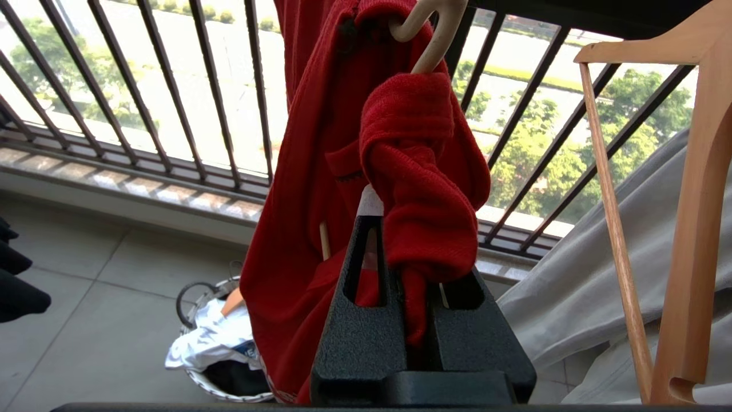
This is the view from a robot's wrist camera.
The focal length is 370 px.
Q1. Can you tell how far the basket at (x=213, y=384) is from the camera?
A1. 982 mm

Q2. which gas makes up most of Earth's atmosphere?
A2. Nitrogen

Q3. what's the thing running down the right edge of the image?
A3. It's a wooden clothes hanger.

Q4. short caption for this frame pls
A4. Gripper handling laundry on a balcony

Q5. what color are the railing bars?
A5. The railing bars are dark, close to black.

